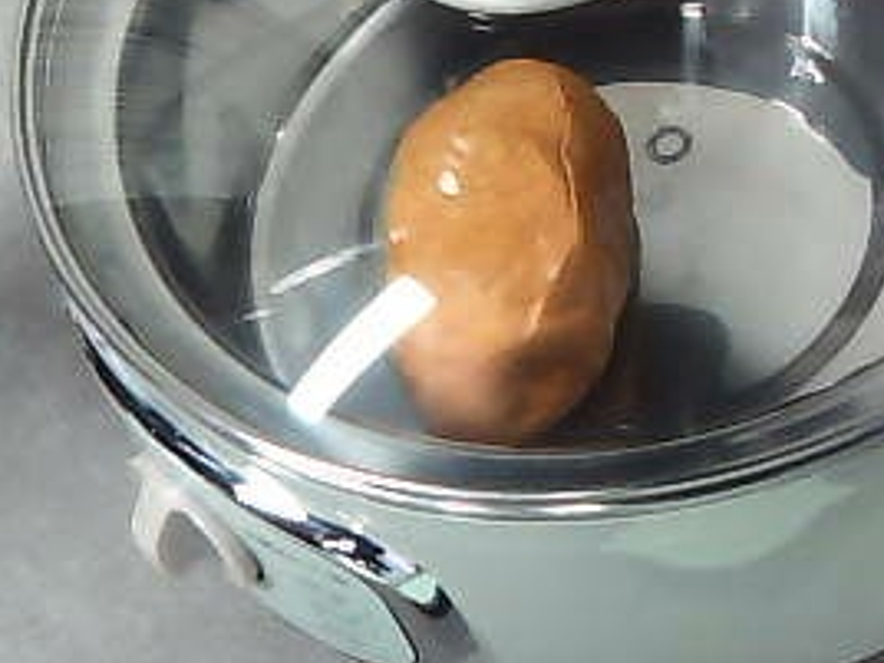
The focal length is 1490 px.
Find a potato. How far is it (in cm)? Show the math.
Location: (509, 176)
Edge pixels: (387, 252), (634, 252)
Span in the image = 634 - 387 = 247 px
True span ≈ 5.8 cm
Distance = focal length * true span / span in the image = 1490 * 5.8 / 247 = 35.0 cm
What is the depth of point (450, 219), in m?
0.327
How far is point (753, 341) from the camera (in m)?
0.374
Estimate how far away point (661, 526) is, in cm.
25.9
